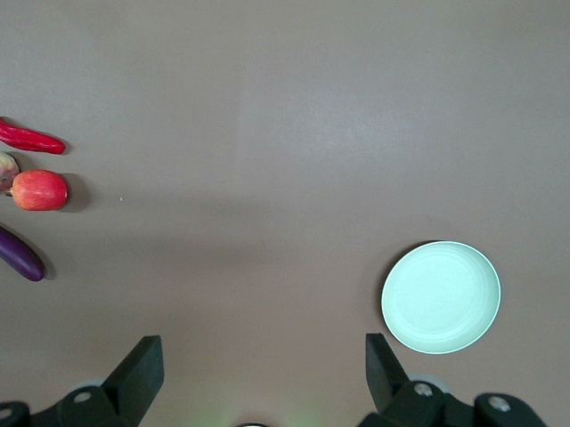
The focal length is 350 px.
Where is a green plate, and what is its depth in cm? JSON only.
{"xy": [442, 289], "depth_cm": 65.8}
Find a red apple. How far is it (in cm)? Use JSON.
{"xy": [38, 189], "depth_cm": 56.3}
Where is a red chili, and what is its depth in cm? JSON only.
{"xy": [22, 138], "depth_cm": 57.9}
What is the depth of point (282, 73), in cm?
60.1
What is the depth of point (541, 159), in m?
0.63
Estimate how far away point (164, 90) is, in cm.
60.4
